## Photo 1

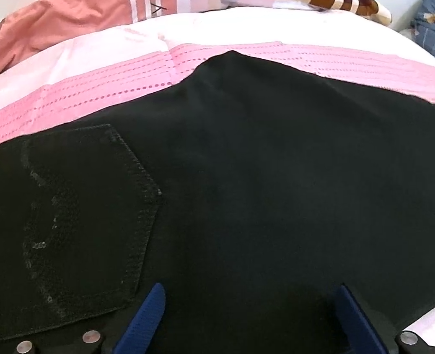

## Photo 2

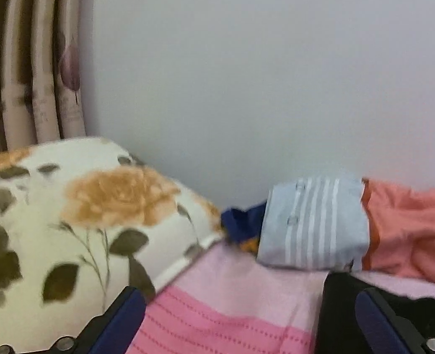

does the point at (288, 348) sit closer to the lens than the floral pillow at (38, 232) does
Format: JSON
{"answer": true}

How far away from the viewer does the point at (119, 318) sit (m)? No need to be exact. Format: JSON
{"answer_m": 0.08}

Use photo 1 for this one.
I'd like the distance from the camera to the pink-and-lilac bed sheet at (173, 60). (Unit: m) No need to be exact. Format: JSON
{"answer_m": 0.26}

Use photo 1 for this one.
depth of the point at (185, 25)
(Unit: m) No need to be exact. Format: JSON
{"answer_m": 0.33}

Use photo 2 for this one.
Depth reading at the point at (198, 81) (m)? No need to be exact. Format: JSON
{"answer_m": 0.51}

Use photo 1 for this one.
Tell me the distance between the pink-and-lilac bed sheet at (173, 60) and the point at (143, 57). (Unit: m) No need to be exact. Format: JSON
{"answer_m": 0.04}

